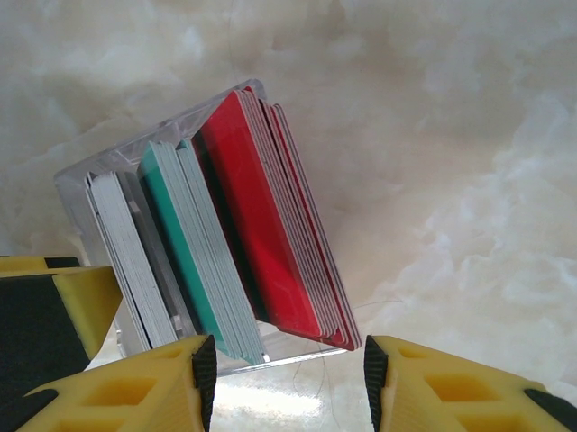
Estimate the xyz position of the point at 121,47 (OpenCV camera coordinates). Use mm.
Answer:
(-90, -93, 189)

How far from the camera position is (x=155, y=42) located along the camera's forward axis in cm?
18.7

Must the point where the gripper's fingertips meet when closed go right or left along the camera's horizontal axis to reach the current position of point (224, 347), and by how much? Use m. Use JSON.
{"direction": "left", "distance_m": 0.023}

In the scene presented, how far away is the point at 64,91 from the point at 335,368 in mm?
215

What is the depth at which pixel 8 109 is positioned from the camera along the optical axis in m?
0.198

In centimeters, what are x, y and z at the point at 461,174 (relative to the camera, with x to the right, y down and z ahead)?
(8.8, -2.3, 17.9)

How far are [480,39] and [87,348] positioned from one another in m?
0.222

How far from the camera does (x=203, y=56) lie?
0.186 meters

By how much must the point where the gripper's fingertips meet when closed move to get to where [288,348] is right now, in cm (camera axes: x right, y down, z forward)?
(0.0, 3.6, 10.3)

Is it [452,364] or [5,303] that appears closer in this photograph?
[452,364]

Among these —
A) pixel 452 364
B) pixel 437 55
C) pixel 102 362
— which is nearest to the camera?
pixel 452 364

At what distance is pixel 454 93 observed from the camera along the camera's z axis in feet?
0.578

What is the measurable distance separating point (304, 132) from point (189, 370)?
0.138 m

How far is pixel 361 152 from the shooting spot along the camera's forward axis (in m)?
0.183

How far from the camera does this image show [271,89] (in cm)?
18.4

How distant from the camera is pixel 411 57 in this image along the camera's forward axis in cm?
17.6

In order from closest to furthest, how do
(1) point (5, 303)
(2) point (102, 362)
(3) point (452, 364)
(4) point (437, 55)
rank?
(3) point (452, 364)
(1) point (5, 303)
(4) point (437, 55)
(2) point (102, 362)

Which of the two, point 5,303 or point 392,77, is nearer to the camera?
point 5,303

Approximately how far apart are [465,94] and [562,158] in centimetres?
5.8

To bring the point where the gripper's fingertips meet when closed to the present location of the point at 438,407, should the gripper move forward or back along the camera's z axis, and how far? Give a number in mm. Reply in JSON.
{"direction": "back", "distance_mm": 35}

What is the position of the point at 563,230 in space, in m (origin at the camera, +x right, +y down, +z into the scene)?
(0.139, 0.006, 0.178)

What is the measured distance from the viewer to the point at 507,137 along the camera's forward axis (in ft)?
0.577

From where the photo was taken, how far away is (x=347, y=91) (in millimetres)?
181

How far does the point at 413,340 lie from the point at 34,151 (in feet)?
0.772

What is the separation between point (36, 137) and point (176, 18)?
10.3cm

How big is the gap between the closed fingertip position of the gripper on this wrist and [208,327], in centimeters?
4.8

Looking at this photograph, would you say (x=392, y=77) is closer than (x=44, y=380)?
No
